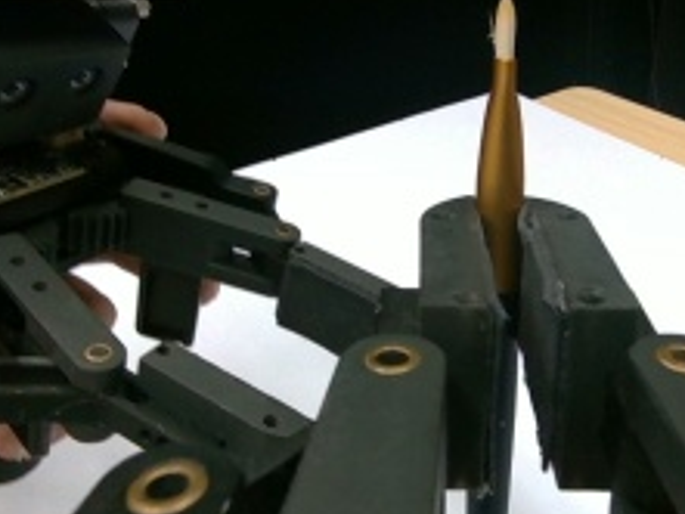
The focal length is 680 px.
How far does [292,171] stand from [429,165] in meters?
0.112

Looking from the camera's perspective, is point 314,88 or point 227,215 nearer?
point 227,215

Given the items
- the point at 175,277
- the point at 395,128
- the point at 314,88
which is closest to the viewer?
the point at 175,277

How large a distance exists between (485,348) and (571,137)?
0.507 metres

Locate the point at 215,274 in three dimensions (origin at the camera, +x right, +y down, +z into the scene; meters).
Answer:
(-0.034, 0.004, 0.194)

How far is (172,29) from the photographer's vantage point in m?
1.188

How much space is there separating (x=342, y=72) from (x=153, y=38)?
1.290 feet

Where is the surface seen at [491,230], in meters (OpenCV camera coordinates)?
(0.021, -0.004, 0.092)

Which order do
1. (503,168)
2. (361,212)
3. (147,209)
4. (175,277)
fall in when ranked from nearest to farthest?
1. (503,168)
2. (147,209)
3. (175,277)
4. (361,212)

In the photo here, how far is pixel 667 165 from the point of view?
476 millimetres

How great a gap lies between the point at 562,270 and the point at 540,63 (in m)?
1.685

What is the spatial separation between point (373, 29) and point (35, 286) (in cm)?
134.9

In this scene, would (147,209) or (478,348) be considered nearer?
(478,348)

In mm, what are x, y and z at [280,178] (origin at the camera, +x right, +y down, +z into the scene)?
(-48, -64, 551)

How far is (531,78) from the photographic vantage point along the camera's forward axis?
1.675 m

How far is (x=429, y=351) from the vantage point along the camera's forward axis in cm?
7.4

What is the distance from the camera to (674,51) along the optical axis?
1.502 metres

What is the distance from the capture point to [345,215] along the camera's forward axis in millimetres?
486

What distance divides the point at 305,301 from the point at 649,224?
0.314m

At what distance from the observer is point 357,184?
0.522 m

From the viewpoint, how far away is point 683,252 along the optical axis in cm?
38.6

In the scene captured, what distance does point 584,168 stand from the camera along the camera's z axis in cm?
49.3

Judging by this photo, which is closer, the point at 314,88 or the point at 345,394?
the point at 345,394
